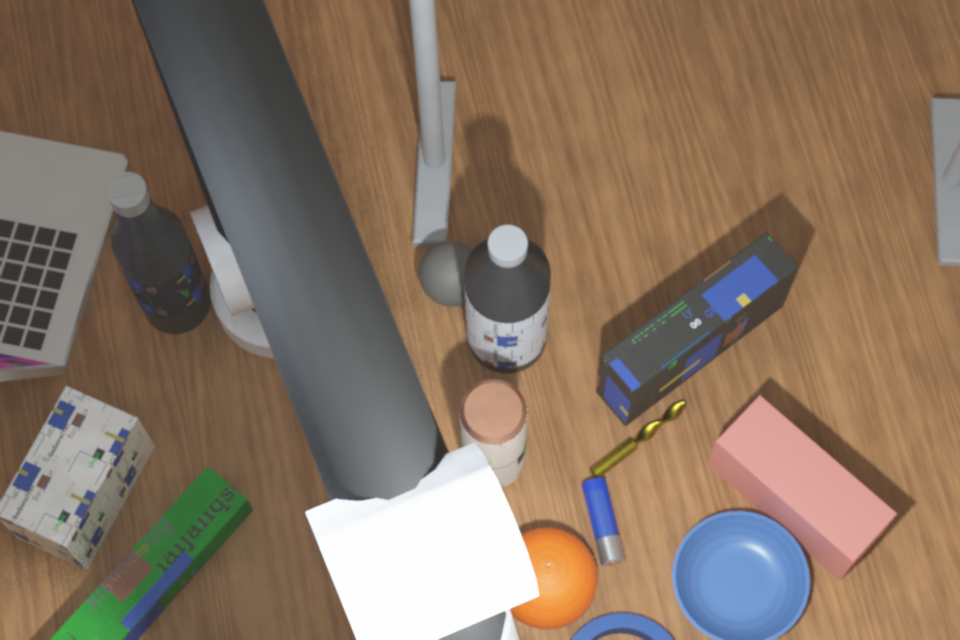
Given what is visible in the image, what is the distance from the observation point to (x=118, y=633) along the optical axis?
1.471 meters

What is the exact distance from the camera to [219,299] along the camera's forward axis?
1.574 metres

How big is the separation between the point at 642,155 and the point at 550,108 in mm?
95

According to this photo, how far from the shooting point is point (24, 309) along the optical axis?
5.237ft

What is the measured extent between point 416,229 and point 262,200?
2.014 ft

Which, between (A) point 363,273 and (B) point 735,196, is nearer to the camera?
(A) point 363,273

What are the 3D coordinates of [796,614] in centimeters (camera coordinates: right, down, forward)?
(25.4, 23.6, 148.3)

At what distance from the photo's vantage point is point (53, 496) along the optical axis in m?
1.467

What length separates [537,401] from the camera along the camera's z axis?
157.5cm

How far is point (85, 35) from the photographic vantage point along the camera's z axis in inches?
67.20

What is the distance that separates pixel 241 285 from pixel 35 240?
25.8cm

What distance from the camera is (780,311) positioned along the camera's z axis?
5.255 feet

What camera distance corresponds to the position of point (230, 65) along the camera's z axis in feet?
3.372

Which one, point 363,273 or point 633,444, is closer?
point 363,273

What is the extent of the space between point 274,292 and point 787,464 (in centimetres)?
61.2

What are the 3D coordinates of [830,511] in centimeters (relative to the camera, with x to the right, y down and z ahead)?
(27.8, 15.2, 146.8)
